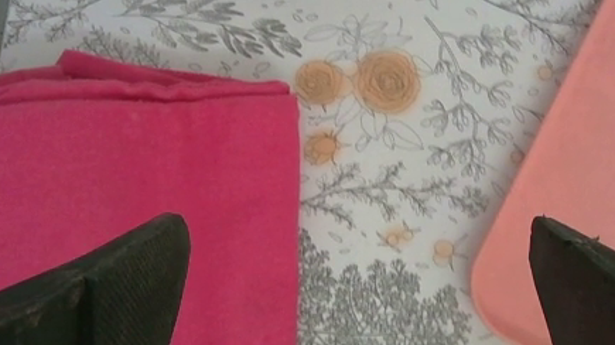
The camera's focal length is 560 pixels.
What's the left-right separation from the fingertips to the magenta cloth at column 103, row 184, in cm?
From here, 12.7 cm left.
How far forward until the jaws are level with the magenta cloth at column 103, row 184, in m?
0.085 m.
